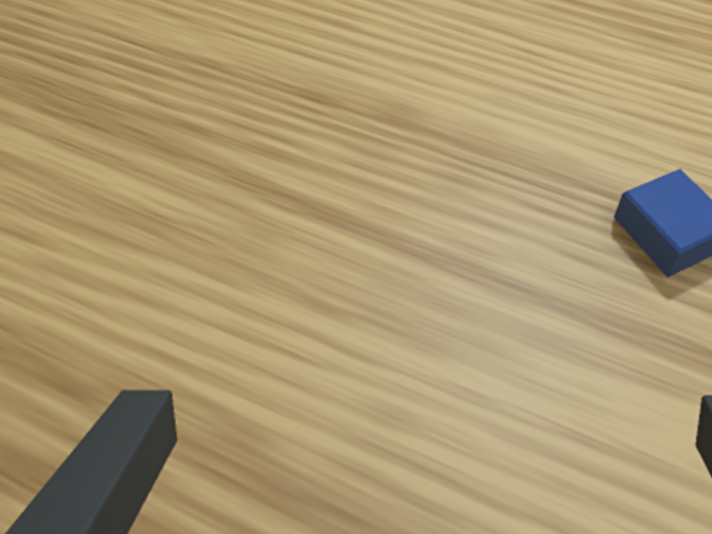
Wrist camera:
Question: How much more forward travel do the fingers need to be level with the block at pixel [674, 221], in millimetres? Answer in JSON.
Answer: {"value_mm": 190}

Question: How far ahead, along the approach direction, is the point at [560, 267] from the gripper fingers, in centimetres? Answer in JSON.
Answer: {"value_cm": 18.9}

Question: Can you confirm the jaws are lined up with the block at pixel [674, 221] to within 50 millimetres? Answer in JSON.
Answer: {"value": false}

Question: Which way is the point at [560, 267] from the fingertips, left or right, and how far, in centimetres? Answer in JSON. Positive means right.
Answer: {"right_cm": 5.4}

